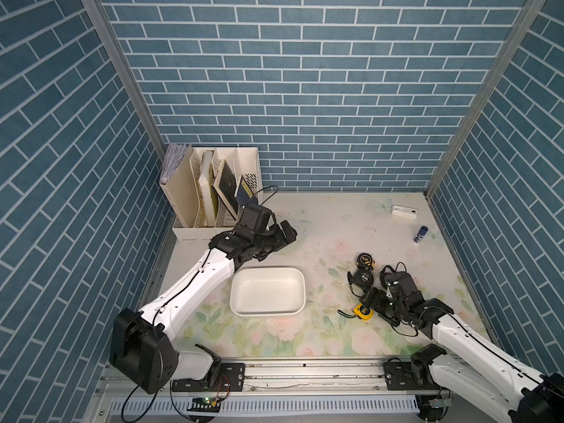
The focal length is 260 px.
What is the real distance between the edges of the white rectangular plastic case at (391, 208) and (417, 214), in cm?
11.6
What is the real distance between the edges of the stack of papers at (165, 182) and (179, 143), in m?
0.202
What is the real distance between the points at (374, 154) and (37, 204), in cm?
107.7
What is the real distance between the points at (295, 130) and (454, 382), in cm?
91.1
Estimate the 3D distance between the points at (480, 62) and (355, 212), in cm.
66.5
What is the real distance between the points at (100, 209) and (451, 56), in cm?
116.1
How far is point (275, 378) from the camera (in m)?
0.767
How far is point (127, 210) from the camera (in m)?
0.867
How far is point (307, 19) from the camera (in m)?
0.742
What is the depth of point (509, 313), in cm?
81.0
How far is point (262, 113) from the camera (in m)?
0.966
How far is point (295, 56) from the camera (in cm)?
82.1
